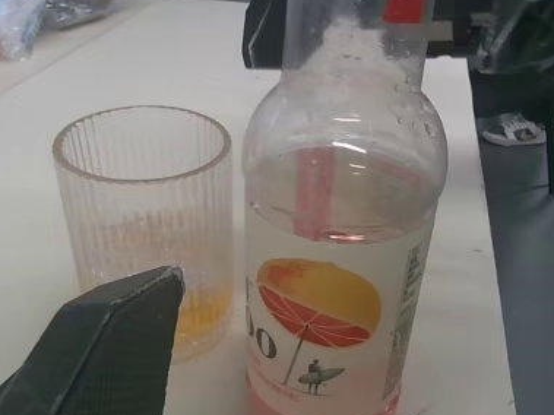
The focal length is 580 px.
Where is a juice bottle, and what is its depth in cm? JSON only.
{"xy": [344, 165], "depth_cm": 16.3}
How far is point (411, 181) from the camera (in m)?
0.167
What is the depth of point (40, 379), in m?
0.062
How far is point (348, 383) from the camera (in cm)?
19.9
